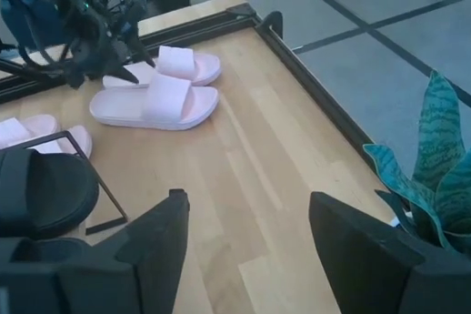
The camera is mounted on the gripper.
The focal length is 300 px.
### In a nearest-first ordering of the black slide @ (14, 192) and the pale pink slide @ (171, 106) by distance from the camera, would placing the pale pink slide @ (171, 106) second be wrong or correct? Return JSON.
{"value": "correct"}

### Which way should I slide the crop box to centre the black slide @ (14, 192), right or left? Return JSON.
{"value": "left"}

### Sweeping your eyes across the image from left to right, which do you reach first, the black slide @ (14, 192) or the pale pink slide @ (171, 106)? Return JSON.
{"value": "the black slide"}

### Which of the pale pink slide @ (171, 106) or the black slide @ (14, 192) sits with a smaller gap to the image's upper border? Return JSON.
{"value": "the pale pink slide"}

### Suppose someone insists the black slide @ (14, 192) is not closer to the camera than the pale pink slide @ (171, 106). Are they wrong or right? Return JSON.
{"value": "wrong"}

